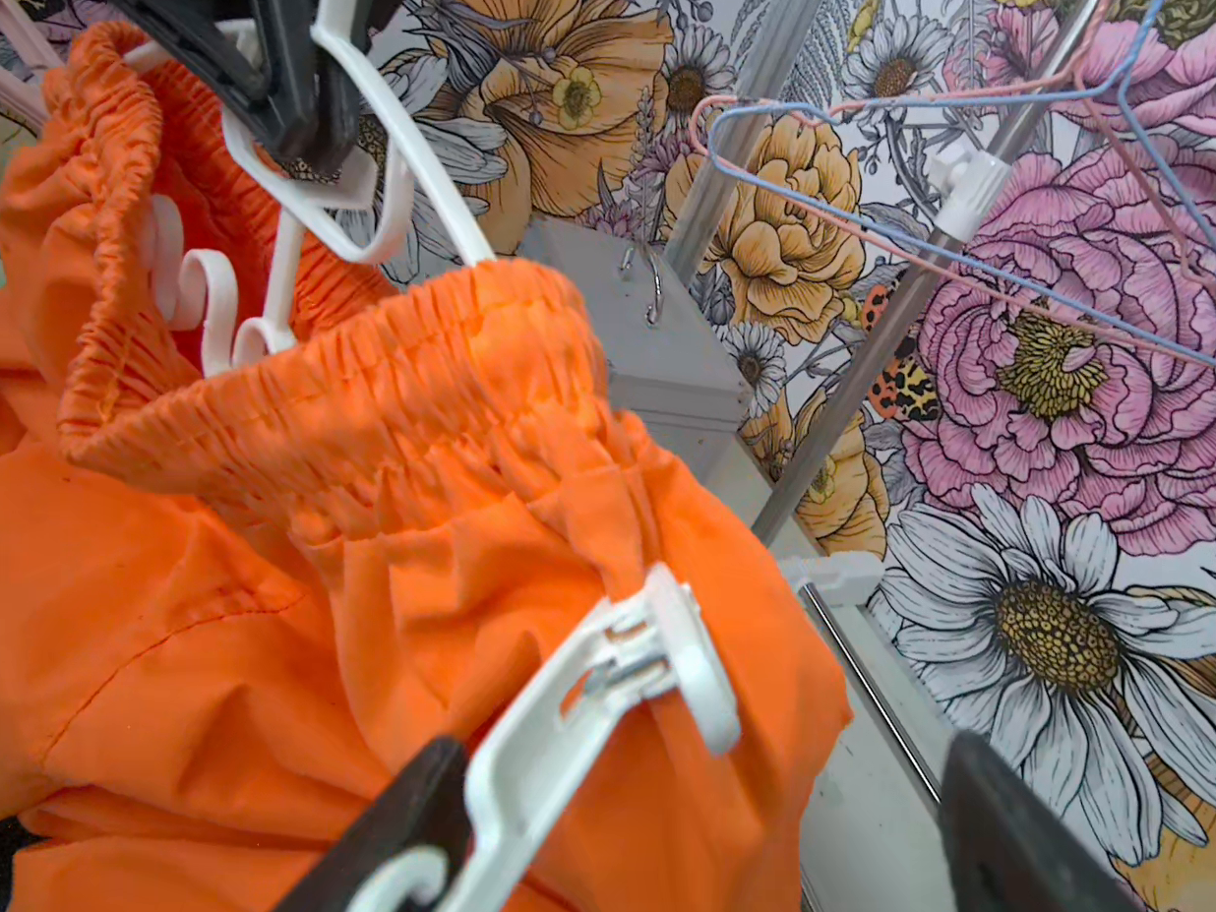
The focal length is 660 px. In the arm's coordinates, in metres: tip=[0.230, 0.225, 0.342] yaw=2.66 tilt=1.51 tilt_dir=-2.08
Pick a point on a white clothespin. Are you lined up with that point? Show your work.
White clothespin: pixel (593, 689)
Spot straight below the gripper: (708, 763)
Offset right in the picture ≈ -0.017 m
Offset up in the picture ≈ 0.010 m
Picture right, in the arm's axes = (cos(yaw), sin(yaw)) = (cos(2.66), sin(2.66)) = (-0.886, 0.463)
Picture up, in the arm's axes = (-sin(yaw), cos(yaw)) = (-0.463, -0.886)
Move = offset right × picture right + offset up × picture up = -0.017 × (-0.886, 0.463) + 0.010 × (-0.463, -0.886) = (0.010, -0.017) m
Goal = tip + move = (0.230, 0.225) + (0.010, -0.017) = (0.240, 0.208) m
Distance to move = √(0.010² + (-0.017)²) = 0.01972 m
Lined up (within 0.02 m)? 0.01972 < 0.02, so yes
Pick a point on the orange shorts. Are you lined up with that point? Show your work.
Orange shorts: pixel (235, 584)
Spot straight below the gripper: (708, 763)
Offset right in the picture ≈ -0.105 m
Offset up in the picture ≈ 0.089 m
Picture right, in the arm's axes = (cos(yaw), sin(yaw)) = (cos(2.66), sin(2.66)) = (-0.886, 0.463)
Picture up, in the arm's axes = (-sin(yaw), cos(yaw)) = (-0.463, -0.886)
Move = offset right × picture right + offset up × picture up = -0.105 × (-0.886, 0.463) + 0.089 × (-0.463, -0.886) = (0.052, -0.127) m
Goal = tip + move = (0.230, 0.225) + (0.052, -0.127) = (0.282, 0.098) m
Distance to move = √(0.052² + (-0.127)²) = 0.137 m
Lined up (within 0.02 m)? 0.137 ≥ 0.02, so no
